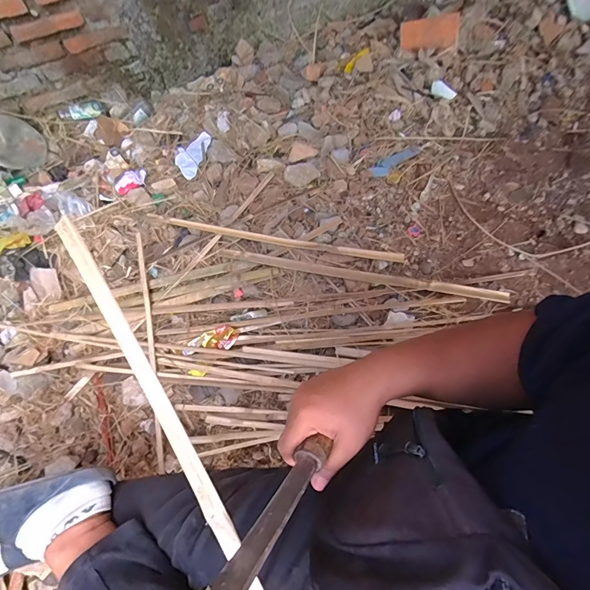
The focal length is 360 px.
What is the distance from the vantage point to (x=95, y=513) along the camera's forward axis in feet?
1.82

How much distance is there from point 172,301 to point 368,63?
1100 mm

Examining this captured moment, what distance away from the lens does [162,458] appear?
772mm

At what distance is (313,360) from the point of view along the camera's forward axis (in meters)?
0.85

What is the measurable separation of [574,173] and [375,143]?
0.57 metres

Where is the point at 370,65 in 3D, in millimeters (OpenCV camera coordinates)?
(273, -837, 1311)

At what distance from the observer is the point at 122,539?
515mm

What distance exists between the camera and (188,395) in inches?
33.76

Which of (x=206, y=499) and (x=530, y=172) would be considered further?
(x=530, y=172)

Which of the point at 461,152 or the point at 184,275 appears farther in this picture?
the point at 461,152

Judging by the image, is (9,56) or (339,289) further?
(9,56)

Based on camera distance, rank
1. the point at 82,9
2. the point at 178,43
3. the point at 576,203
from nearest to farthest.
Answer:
the point at 576,203, the point at 82,9, the point at 178,43

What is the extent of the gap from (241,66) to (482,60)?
0.88 m

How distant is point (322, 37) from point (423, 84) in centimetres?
51.0

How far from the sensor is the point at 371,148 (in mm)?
1146

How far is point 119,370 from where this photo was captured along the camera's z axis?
853mm

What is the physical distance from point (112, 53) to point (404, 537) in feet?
5.12

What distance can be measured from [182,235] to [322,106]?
650 mm

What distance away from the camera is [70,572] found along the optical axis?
1.634 feet

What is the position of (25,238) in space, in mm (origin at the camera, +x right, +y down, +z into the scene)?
(-801, -169, 1071)

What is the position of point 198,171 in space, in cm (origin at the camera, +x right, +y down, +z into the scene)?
(-30.7, -39.5, 114.8)

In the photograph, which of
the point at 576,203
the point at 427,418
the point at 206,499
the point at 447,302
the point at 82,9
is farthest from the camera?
the point at 82,9

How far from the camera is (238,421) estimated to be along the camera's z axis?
2.669ft
